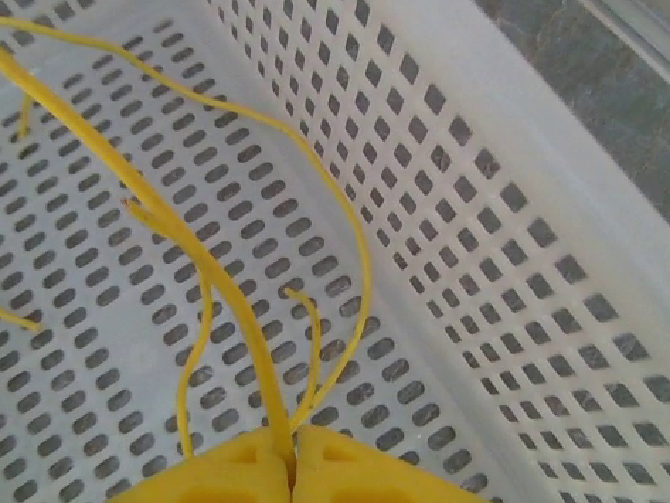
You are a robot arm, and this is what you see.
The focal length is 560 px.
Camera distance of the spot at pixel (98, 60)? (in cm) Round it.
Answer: ~24 centimetres
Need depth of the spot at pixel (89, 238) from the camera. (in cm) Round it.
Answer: ~22 centimetres
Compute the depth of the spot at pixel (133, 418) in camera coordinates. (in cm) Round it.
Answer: ~21 centimetres
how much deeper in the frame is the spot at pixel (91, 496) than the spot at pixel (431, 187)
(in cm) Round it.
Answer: ~4 centimetres
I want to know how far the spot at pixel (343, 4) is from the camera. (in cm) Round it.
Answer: ~15 centimetres
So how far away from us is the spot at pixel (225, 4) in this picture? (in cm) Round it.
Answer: ~22 centimetres
